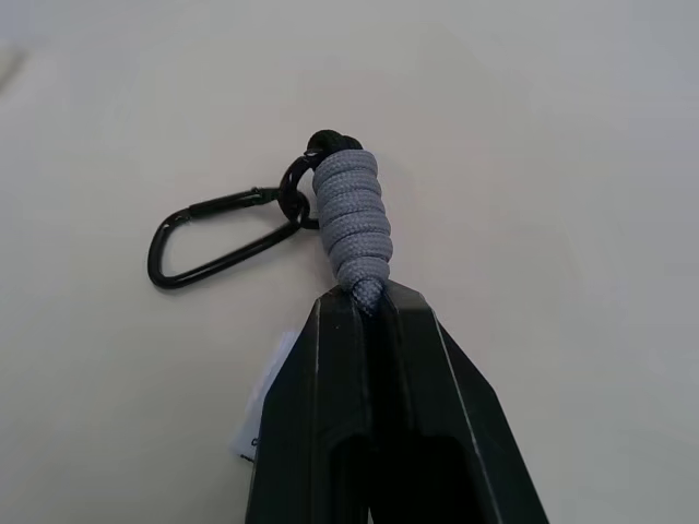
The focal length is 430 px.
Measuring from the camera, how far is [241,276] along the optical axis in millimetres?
113

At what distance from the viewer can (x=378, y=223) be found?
95 millimetres

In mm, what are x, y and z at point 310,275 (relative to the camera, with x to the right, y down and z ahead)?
(-9, 4, 112)

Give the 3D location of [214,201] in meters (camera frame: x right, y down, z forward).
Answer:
(-0.036, -0.017, 0.120)

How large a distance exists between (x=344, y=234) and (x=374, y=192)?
1.3 centimetres

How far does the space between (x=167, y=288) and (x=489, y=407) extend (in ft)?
0.28

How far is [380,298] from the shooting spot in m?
0.08

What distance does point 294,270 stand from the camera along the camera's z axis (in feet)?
0.37

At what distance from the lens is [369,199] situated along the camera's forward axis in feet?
0.32

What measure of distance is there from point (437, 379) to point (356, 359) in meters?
0.01

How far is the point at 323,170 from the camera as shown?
0.10 meters

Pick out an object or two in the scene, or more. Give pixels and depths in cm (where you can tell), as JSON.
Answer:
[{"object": "small white tag", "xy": [252, 423]}, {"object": "short grey braided cord", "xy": [353, 217]}, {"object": "black metal carabiner", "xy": [209, 248], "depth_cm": 11.8}]

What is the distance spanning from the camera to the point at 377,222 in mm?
95

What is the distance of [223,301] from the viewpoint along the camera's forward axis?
0.361 ft

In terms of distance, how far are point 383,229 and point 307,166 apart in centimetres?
2.7
